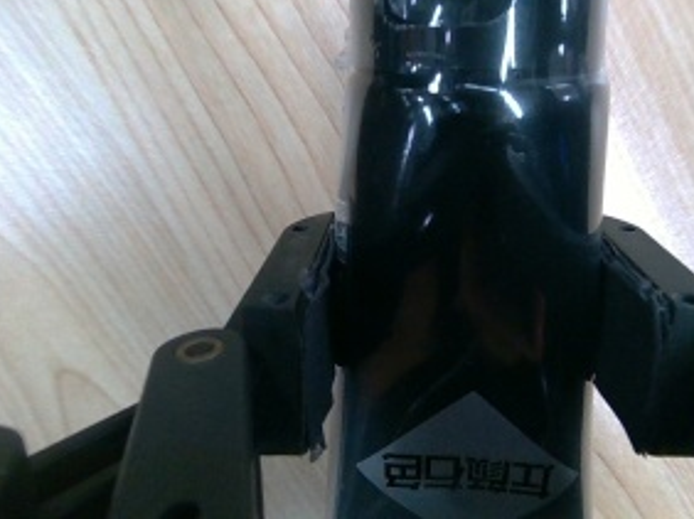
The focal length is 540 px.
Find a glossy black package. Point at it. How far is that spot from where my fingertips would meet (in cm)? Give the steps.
Where the fingertips would meet: at (454, 254), depth ≈ 11.2 cm
Glossy black package: at (466, 328), depth ≈ 7.9 cm
Ahead = object depth - fingertip depth = 7.9 - 11.2 = -3.3 cm
Right of the fingertips ≈ -0.1 cm
Down from the fingertips ≈ 0.9 cm
Distance = √(ahead² + right² + down²) = √((-3.3)² + (-0.1)² + 0.9²) = 3.4 cm
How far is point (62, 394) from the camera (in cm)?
14.9
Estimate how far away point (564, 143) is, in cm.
7.7
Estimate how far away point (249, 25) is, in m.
0.142
